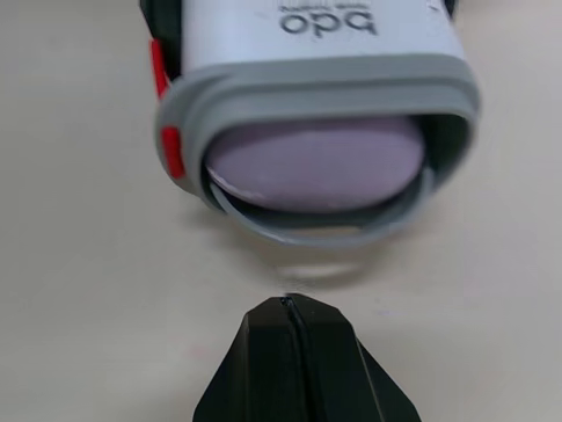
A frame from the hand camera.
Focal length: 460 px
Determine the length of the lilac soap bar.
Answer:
4.8 cm.
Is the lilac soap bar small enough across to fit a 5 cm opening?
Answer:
Yes.
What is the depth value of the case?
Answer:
9.4 cm.
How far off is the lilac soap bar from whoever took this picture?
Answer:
9.8 cm.
